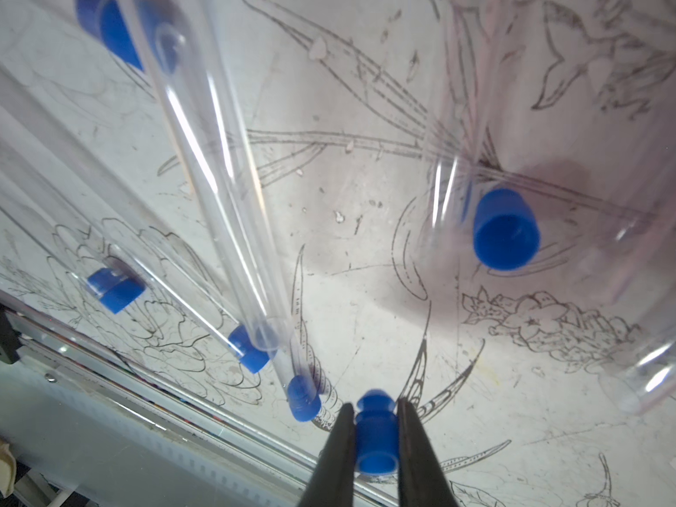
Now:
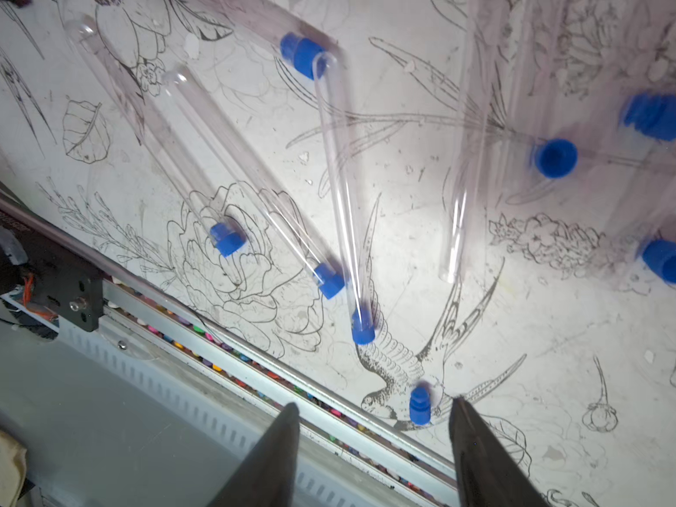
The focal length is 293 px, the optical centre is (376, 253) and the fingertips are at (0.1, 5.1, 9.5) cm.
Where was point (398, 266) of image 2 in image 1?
[341, 334]
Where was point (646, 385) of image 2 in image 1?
[665, 488]
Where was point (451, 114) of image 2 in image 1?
[396, 136]
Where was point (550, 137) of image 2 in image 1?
[567, 183]
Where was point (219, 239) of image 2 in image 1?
[104, 291]
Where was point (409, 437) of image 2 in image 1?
[374, 487]
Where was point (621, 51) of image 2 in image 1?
out of view
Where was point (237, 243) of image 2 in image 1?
[133, 292]
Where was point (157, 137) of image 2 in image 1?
out of view
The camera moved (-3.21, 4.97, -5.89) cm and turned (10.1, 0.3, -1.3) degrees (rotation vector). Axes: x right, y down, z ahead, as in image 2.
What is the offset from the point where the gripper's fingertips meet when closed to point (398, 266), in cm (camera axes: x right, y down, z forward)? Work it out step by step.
Same point in image 1: (341, 334)
Lens distortion: small
With the camera's turn undone = (341, 334) rotated by (-10.1, -0.3, 1.3) degrees = (334, 392)
Disparity in y = 392 − 266 = 126 px
Pixels from centre = 392 − 253 = 139 px
Depth = (focal length × move down − pixels from centre × move ahead) ÷ disparity = (293 × 4.97 − 139 × (-5.89)) ÷ 126 = (1456.21 − (-818.71)) ÷ 126 = 2274.92 ÷ 126 = 18.1 cm
Right of the camera = (x − centre x) × depth ÷ focal length = (398 − 376) × 18.1 ÷ 293 = 1.4 cm
Down from the camera = (y − centre y) × depth ÷ focal length = (266 − 253) × 18.1 ÷ 293 = 0.8 cm
From the fingertips = (right, down, depth) − fingertips = (1.4, 0.8, 18.1) − (0.1, 5.1, 9.5) = (1.3, -4.3, 8.6) cm
Between the fingers? no
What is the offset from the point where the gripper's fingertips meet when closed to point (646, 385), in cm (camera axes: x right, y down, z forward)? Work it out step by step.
Same point in image 1: (665, 488)
Lens distortion: small
With the camera's turn undone = (665, 488) rotated by (-10.1, -0.3, 1.3) degrees = (708, 595)
Disparity in y = 595 − 385 = 210 px
Pixels from centre = 595 − 253 = 342 px
Depth = (focal length × move down − pixels from centre × move ahead) ÷ disparity = (293 × 4.97 − 342 × (-5.89)) ÷ 210 = (1456.21 − (-2014.38)) ÷ 210 = 3470.59 ÷ 210 = 16.5 cm
Right of the camera ≈ 15.3 cm
Down from the camera ≈ 6.9 cm
From the fingertips = (right, down, depth) − fingertips = (15.3, 6.9, 16.5) − (0.1, 5.1, 9.5) = (15.2, 1.8, 7.0) cm
Between the fingers? no
